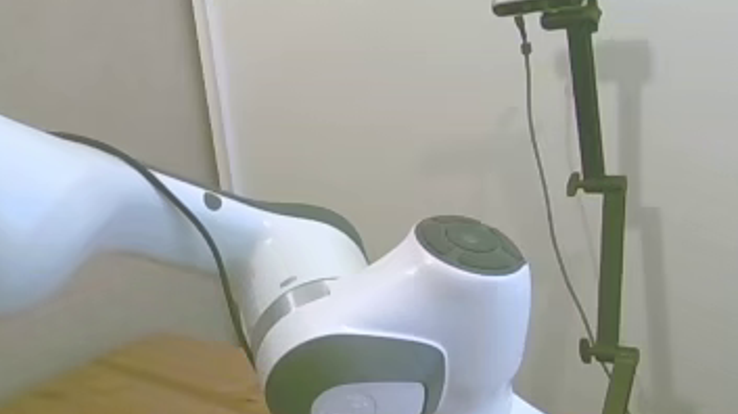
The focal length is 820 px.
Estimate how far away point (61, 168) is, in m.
0.42
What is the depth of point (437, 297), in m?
0.48
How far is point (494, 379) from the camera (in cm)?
51.4
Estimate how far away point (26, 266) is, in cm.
40.1
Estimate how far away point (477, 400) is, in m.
0.53
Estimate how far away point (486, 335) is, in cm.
49.3
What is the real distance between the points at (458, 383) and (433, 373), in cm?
3.3
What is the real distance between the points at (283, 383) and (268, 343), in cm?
2.9
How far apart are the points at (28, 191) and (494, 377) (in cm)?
30.1
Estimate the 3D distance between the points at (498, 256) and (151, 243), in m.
0.22
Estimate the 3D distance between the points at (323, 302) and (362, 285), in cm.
2.6
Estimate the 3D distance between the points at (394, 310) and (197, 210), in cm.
14.6
